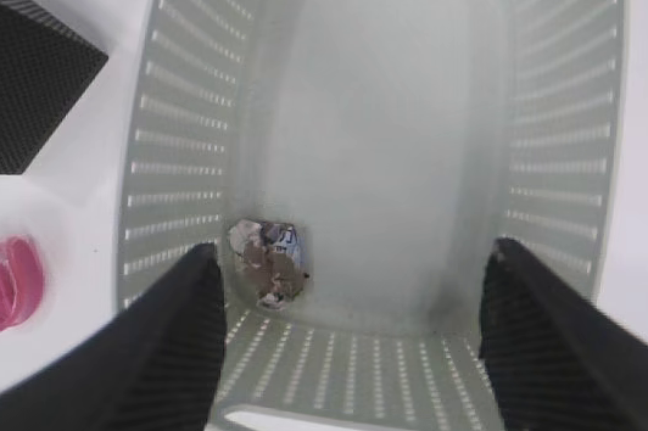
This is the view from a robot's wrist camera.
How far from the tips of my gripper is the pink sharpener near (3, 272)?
21.9 centimetres.

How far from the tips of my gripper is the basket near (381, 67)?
17.5 centimetres.

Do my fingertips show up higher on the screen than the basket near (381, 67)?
No.

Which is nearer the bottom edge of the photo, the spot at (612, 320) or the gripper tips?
The spot at (612, 320).

